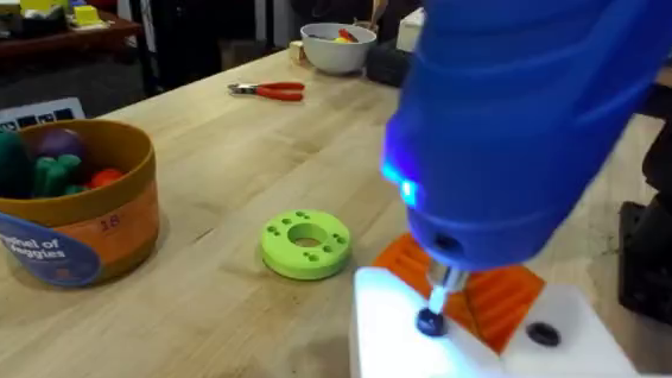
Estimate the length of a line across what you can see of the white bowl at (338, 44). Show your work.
Actual size: about 13.0 cm
Opposite edges: (303, 49), (369, 49)
Apparent size = 369 - 303 = 66 px
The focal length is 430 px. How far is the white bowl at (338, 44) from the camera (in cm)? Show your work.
Depth = focal length * actual size / apparent size = 430 * 13.0 / 66 = 84.7 cm
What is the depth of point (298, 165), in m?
0.570
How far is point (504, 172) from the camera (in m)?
0.104
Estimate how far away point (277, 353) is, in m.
0.335
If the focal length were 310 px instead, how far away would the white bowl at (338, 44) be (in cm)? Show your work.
Depth = focal length * actual size / apparent size = 310 * 13.0 / 66 = 61.1 cm
